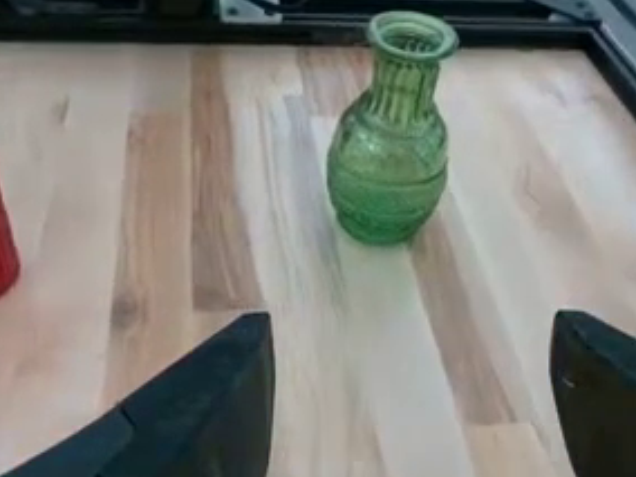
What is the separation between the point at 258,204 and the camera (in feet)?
1.54

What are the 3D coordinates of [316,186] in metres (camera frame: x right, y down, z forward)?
(0.000, -0.035, 0.486)

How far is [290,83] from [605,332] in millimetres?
504

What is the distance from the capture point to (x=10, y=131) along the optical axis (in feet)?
1.66

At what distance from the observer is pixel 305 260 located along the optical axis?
0.44m

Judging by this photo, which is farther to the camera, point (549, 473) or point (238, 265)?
point (238, 265)

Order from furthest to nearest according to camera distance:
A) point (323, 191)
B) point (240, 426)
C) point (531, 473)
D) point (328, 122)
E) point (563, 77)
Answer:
point (563, 77)
point (328, 122)
point (323, 191)
point (531, 473)
point (240, 426)

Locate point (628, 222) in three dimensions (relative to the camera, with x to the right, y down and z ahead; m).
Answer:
(0.213, -0.011, 0.485)

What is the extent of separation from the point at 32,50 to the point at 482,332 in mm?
420

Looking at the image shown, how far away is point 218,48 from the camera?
0.61 m

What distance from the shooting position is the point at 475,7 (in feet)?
2.21

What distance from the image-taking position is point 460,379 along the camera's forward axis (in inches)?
15.03

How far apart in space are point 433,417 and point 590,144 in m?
0.29

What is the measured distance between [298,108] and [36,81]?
19.9 centimetres

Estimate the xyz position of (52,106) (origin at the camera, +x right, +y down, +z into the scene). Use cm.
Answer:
(-19.2, -9.6, 53.0)

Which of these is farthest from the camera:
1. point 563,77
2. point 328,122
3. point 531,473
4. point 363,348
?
point 563,77

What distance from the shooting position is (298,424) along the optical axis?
0.36 m

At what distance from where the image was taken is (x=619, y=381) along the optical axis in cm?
8.3

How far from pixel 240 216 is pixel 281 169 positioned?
0.180ft

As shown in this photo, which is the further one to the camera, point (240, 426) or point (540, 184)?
point (540, 184)

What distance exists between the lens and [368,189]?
1.368 feet

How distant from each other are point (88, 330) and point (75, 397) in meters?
0.04

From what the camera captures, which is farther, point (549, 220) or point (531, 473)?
point (549, 220)
